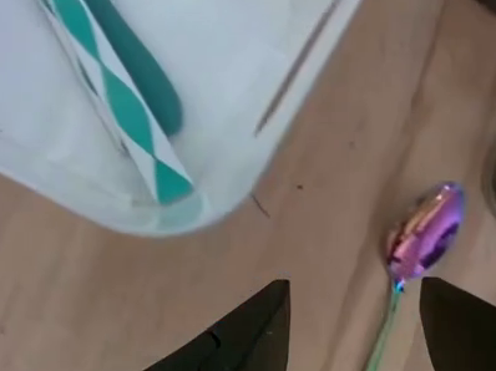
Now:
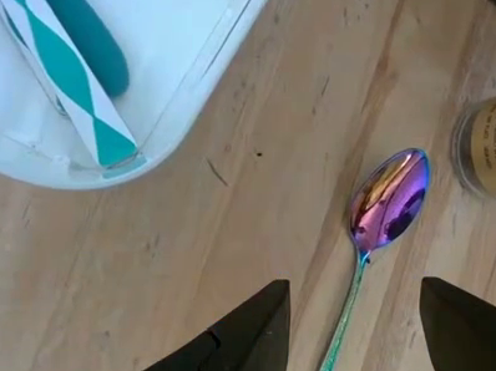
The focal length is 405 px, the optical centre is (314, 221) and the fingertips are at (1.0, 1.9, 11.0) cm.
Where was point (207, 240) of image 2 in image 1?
[250, 270]
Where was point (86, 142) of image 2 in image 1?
[147, 181]
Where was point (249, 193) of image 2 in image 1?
[290, 225]
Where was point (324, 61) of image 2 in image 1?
[361, 94]
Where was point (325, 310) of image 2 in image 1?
[361, 340]
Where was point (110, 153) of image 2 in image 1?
[168, 191]
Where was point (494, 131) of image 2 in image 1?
out of view
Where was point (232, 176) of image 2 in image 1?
[274, 208]
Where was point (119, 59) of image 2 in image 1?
[174, 100]
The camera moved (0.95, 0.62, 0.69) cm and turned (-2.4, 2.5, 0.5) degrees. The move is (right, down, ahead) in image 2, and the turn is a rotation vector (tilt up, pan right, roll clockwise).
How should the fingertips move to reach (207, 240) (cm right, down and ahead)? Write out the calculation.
Match in image 1: (250, 270)
Lens distortion: small
With the camera's turn undone = (250, 270) rotated by (2.4, -2.5, -0.5) degrees = (232, 254)
Parallax in x = 232 - 207 = 25 px
Pixels from centre = 232 - 314 = -82 px
Depth = (focal length × move right - pixels from centre × move ahead) / parallax = (405 × 0.95 - (-82) × 0.69) / 25 = (384.75 - (-56.58)) / 25 = 441.33 / 25 = 17.7 cm
Right of the camera = (x - centre x) × depth / focal length = (207 - 314) × 17.7 / 405 = -4.7 cm
Down from the camera = (y - centre y) × depth / focal length = (240 - 221) × 17.7 / 405 = 0.8 cm
From the fingertips = (right, down, depth) - fingertips = (-4.7, 0.8, 17.7) - (1.0, 1.9, 11.0) = (-5.7, -1.1, 6.7) cm
Would closing now pinch that exact spot? no
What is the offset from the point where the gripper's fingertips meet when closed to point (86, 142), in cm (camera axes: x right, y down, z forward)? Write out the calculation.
Match in image 1: (147, 181)
Lens distortion: small
With the camera's turn undone = (147, 181) rotated by (2.4, -2.5, -0.5) degrees = (125, 164)
Parallax in x = 125 - 86 = 39 px
Pixels from centre = 125 - 314 = -189 px
Depth = (focal length × move right - pixels from centre × move ahead) / parallax = (405 × 0.95 - (-189) × 0.69) / 39 = (384.75 - (-130.41)) / 39 = 515.16 / 39 = 13.2 cm
Right of the camera = (x - centre x) × depth / focal length = (86 - 314) × 13.2 / 405 = -7.4 cm
Down from the camera = (y - centre y) × depth / focal length = (142 - 221) × 13.2 / 405 = -2.6 cm
From the fingertips = (right, down, depth) - fingertips = (-7.4, -2.6, 13.2) - (1.0, 1.9, 11.0) = (-8.4, -4.5, 2.2) cm
Would closing now pinch that exact spot? no
